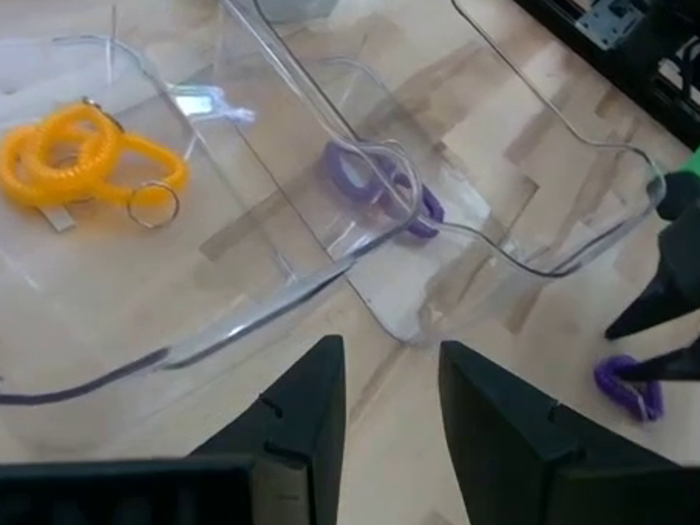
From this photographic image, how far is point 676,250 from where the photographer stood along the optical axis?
26.4cm

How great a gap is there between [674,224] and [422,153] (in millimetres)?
182

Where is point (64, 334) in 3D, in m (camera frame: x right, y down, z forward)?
(-0.127, 0.032, 0.220)

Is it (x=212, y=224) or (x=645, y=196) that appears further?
(x=645, y=196)

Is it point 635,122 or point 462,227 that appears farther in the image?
point 635,122

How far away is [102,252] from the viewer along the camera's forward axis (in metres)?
0.247

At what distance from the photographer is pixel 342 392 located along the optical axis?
86 mm

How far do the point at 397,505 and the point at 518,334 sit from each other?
5.68 inches

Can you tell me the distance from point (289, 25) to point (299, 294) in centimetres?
24.8

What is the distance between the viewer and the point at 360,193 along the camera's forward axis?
0.340 meters

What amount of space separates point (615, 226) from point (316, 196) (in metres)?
0.287

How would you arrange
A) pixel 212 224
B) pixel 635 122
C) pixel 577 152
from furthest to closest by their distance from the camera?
pixel 635 122 → pixel 577 152 → pixel 212 224

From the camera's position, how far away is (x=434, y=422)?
10.63 inches

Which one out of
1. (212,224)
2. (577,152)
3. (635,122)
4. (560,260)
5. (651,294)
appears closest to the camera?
(212,224)

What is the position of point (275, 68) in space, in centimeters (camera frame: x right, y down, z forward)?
(-5.5, -14.4, 37.4)

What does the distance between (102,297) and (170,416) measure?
6.6 centimetres

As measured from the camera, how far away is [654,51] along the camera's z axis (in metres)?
0.575

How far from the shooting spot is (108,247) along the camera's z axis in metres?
0.250

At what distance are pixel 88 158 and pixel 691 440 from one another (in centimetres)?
41.3

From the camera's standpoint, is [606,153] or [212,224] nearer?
[212,224]

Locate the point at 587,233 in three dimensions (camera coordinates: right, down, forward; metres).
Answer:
(0.201, -0.024, 0.421)

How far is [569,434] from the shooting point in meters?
0.065

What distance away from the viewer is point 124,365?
22.3 centimetres
